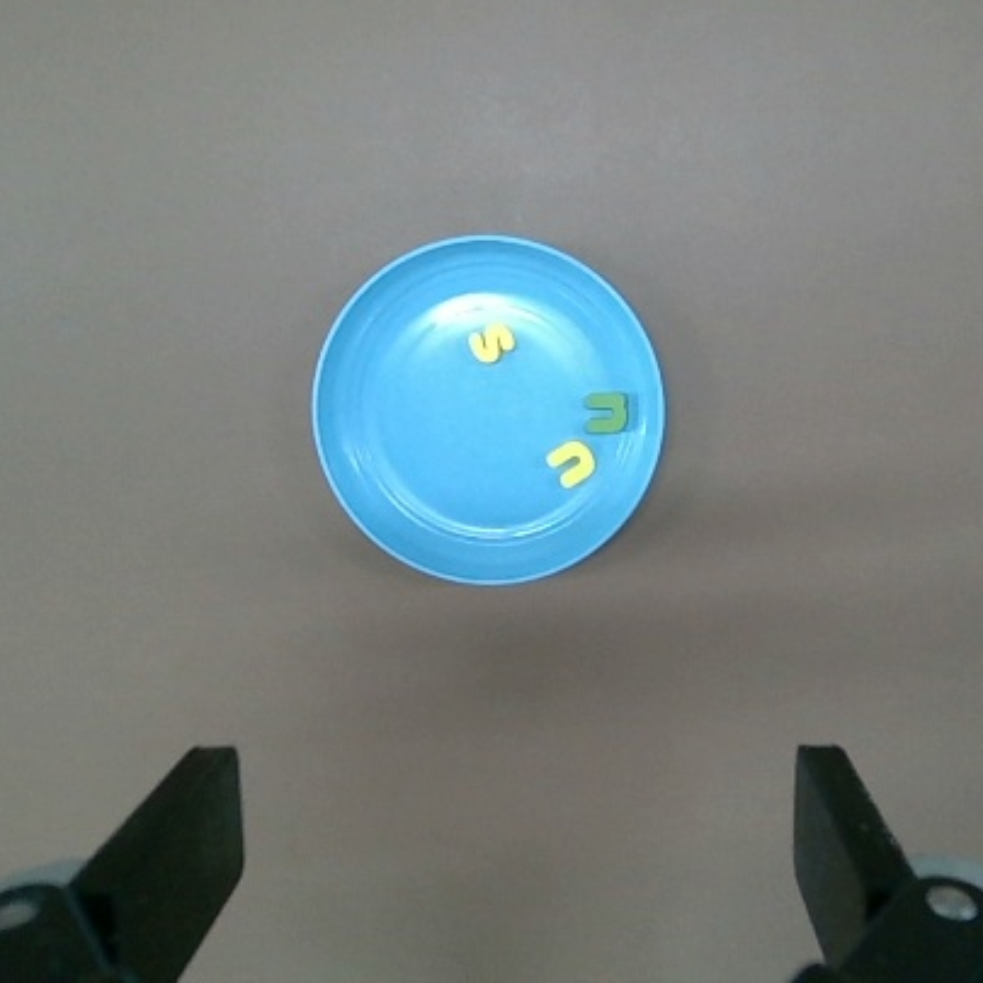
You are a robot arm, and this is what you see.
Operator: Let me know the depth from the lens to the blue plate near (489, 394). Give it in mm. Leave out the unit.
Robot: 544
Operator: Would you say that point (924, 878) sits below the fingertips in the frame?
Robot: yes
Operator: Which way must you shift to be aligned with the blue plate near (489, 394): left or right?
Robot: left
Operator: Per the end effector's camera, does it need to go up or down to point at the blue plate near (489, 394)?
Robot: up
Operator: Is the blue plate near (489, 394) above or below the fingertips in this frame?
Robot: above
